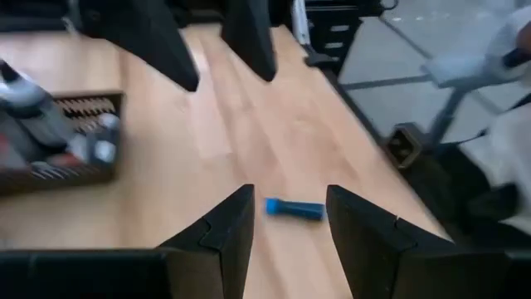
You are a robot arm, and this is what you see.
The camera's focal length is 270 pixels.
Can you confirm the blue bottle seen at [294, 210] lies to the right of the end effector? Yes.
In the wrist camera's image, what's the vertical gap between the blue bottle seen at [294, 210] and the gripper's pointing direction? Down 10.2 centimeters.
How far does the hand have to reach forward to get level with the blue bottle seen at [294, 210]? Approximately 15.4 centimeters.
